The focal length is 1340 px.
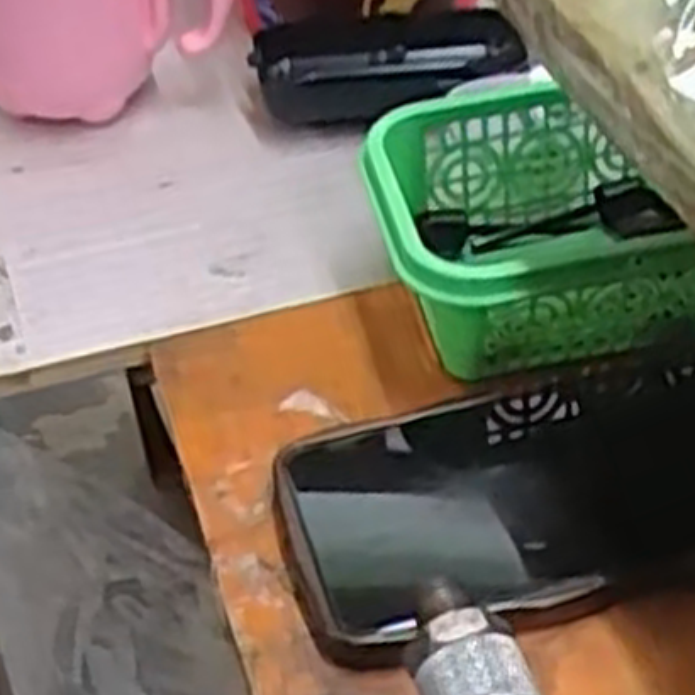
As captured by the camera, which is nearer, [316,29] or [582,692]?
[582,692]

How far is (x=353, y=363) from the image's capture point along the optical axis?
437 millimetres

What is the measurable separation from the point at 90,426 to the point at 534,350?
1019 mm

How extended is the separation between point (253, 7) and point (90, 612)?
0.290 metres

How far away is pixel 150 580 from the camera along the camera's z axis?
0.793 metres

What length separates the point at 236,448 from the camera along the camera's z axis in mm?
420

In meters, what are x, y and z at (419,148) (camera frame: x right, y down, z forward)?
(0.024, -0.067, 0.457)

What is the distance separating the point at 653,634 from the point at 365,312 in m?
0.159

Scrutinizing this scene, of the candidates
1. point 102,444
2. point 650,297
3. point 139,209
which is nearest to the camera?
point 650,297

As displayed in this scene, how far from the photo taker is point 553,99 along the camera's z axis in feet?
1.483

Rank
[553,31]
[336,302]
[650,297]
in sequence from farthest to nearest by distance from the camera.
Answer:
1. [336,302]
2. [650,297]
3. [553,31]

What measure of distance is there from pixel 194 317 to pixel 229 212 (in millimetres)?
52

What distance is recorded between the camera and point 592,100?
34.2 centimetres

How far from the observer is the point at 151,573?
80.2 cm

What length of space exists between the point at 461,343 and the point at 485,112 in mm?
86

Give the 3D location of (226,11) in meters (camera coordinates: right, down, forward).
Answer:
(-0.050, -0.137, 0.550)

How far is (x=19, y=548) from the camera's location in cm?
69.5

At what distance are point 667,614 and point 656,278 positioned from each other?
10.3 centimetres

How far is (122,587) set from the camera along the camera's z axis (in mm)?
774

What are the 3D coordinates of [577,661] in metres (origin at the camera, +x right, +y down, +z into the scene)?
(0.062, 0.085, 0.363)

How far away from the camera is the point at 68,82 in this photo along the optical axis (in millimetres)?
555

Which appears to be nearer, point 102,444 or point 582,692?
point 582,692

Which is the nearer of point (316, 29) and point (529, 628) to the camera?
point (529, 628)
